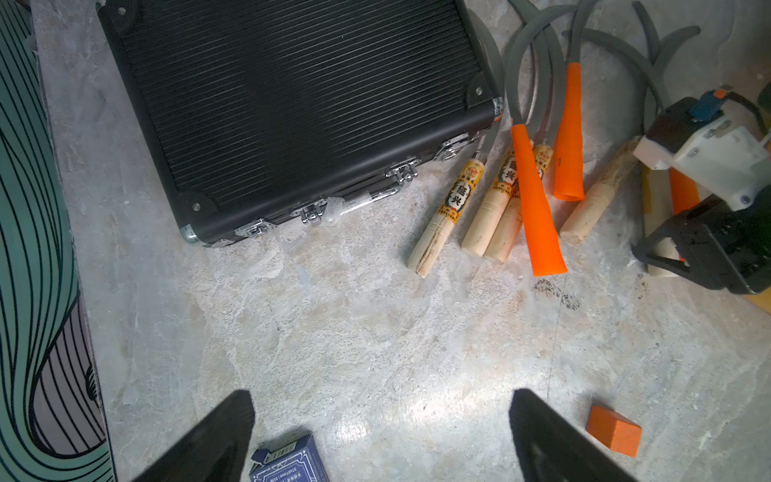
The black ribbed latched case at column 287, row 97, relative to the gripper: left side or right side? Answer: left
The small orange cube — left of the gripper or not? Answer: no
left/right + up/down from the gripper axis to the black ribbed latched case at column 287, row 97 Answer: left 7.8 cm, up 8.9 cm
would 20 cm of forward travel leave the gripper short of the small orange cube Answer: no
